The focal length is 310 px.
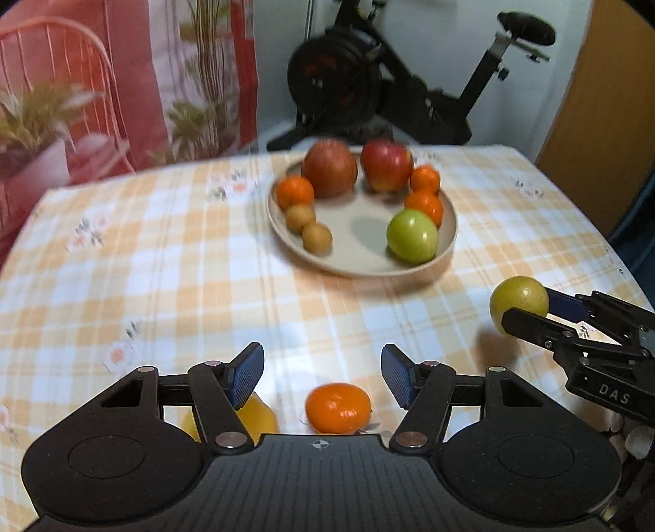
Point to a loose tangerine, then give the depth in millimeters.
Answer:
(338, 407), 171 millimeters

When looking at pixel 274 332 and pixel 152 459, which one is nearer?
pixel 152 459

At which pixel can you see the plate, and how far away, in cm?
(450, 229), 28.6 cm

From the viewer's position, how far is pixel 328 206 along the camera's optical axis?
32.1 cm

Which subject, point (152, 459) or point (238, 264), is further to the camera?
point (238, 264)

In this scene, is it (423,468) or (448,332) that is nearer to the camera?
(423,468)

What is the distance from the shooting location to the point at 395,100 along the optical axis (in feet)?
3.500

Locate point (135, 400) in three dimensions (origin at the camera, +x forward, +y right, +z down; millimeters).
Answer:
(79, -59, 39)

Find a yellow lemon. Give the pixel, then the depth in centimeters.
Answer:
[256, 415], 15.1 centimeters

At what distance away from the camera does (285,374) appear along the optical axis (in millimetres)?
214

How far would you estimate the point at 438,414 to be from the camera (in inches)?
2.75

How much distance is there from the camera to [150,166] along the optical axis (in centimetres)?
61.0

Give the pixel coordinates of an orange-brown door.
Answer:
(606, 102)

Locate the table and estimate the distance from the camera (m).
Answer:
[164, 266], 0.266 m

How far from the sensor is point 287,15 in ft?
3.389

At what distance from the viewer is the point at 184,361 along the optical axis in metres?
0.212

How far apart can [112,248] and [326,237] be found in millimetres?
232

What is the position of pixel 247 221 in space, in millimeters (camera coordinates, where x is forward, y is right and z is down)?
(308, -76, -57)

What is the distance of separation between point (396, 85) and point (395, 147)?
3.144 ft

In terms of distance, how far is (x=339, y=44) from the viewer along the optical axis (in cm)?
96.0

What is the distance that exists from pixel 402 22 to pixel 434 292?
4.558ft

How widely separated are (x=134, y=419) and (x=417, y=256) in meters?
0.241

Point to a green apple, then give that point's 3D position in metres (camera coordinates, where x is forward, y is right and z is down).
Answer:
(412,235), at (0.252, 0.077, -0.035)
